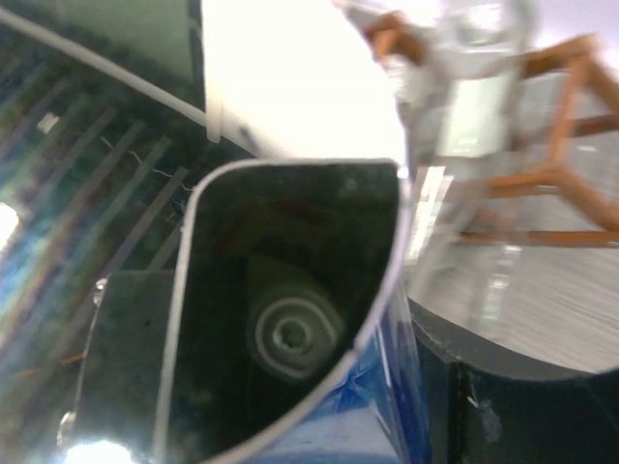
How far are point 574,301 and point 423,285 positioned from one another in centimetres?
16.7

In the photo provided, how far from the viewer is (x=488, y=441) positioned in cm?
6.5

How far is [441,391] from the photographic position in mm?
83

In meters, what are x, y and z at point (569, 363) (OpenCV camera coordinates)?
(0.287, 0.146, 0.477)

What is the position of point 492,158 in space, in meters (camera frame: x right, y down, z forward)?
(0.149, -0.061, 0.352)

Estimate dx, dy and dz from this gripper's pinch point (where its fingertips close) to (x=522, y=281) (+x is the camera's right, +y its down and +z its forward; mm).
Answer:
(266, 39, 363)

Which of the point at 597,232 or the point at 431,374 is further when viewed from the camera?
the point at 597,232

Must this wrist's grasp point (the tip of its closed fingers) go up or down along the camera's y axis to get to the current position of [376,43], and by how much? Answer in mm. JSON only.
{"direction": "up", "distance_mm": 187}

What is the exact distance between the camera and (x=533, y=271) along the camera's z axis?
1.686 ft

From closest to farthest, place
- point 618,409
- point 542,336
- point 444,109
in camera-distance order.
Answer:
1. point 618,409
2. point 444,109
3. point 542,336

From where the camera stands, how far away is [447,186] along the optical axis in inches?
13.65

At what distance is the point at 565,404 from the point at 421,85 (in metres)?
0.38

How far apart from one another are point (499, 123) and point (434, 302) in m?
0.24

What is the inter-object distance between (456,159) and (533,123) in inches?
3.63

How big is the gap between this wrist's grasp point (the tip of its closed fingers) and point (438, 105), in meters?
0.29

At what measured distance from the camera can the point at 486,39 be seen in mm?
352

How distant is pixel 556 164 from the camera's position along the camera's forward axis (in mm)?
319

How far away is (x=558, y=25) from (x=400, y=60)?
333 millimetres

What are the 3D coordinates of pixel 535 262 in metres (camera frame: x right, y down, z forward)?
(0.269, 0.037, 0.516)

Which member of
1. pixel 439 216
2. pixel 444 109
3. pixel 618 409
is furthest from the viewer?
pixel 444 109

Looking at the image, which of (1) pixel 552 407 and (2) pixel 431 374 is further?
(2) pixel 431 374

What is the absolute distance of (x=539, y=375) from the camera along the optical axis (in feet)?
0.23

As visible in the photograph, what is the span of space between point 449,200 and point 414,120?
8.6 centimetres

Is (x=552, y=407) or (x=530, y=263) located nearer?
(x=552, y=407)

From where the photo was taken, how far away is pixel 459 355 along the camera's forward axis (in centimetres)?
8.2

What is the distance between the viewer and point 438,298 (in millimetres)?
521

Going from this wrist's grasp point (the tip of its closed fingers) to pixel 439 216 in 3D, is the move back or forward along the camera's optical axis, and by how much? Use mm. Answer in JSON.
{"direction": "forward", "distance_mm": 199}
